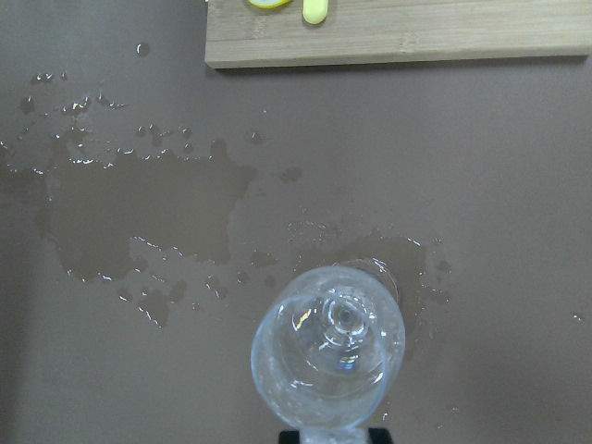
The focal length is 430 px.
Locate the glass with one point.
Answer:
(328, 356)

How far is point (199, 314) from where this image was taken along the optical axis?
41.6 cm

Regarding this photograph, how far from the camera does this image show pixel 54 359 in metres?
0.455

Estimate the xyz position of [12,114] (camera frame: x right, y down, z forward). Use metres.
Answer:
(-0.321, -0.120, 0.480)

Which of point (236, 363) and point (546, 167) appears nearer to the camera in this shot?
point (546, 167)

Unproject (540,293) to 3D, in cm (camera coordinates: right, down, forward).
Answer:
(19.7, 5.9, 34.5)

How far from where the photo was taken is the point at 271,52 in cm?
38.9

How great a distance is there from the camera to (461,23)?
352mm

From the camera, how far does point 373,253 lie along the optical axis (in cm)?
37.8

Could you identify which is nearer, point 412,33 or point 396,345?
point 396,345

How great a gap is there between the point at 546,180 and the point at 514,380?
0.164 metres

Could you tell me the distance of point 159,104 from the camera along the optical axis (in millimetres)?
435

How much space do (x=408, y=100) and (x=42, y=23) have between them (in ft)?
1.348

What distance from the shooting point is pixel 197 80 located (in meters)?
0.425

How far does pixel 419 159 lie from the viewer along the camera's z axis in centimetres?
37.1

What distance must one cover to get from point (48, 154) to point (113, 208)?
4.06 inches

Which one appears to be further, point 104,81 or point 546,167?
point 104,81

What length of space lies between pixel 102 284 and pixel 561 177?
0.439 metres
